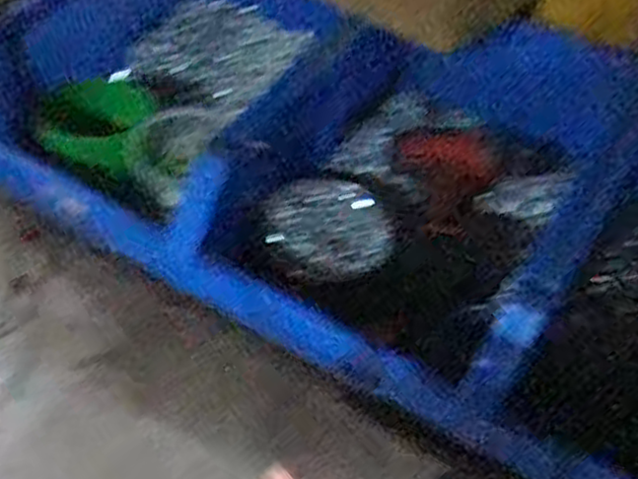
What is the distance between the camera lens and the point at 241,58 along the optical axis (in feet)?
3.22

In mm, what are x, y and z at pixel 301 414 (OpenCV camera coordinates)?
(-18, 179, 788)

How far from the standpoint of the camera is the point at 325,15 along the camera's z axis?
903 millimetres

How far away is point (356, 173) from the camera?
0.88 metres

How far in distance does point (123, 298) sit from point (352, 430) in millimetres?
285

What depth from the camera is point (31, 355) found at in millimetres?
851

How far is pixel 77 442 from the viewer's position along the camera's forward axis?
850 millimetres

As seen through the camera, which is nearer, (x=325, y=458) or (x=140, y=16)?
(x=325, y=458)

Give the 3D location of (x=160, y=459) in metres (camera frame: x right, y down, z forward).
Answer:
(-0.178, 0.247, 0.852)

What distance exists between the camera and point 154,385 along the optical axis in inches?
33.27

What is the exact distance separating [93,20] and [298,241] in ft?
1.38

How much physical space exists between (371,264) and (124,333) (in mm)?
296

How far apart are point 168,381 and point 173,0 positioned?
1.541ft

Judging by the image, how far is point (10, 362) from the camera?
0.85 metres

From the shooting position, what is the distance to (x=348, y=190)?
31.58 inches

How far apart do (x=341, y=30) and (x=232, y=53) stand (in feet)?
0.53

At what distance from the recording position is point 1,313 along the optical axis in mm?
944

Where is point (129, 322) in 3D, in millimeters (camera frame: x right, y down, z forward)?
(-207, 91, 840)

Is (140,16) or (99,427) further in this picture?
(140,16)

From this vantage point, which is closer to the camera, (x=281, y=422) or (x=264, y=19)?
(x=281, y=422)

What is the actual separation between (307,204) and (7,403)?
40.1 cm
